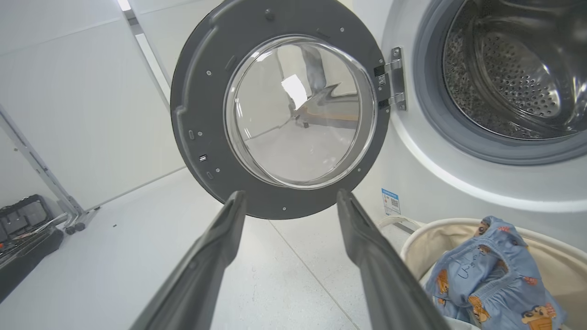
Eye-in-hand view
The range from the camera to the clothes at pixel <486, 279> is 33.6 centimeters.
Of the spot at pixel <159, 134> and the spot at pixel <116, 317>, the lower depth value goes to the spot at pixel <116, 317>.
In camera coordinates, the spot at pixel <517, 179> has a depth of 39.9 centimeters.
In the depth comparison of the spot at pixel <508, 314> and the spot at pixel <45, 157>, the closer one is the spot at pixel <508, 314>.
Relative to the camera, the spot at pixel <158, 267> sits at a depth of 102.7 centimeters.
As far as I can tell, the spot at pixel <85, 199> is 174.8 centimeters from the camera.
